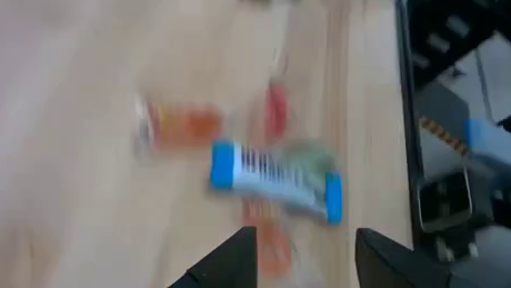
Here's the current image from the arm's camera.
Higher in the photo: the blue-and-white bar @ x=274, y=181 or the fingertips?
The blue-and-white bar @ x=274, y=181.
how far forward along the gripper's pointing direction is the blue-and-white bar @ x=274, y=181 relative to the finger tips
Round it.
12 cm.
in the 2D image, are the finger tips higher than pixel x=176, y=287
Yes.
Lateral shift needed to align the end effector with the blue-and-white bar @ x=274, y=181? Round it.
Left: 1 cm.
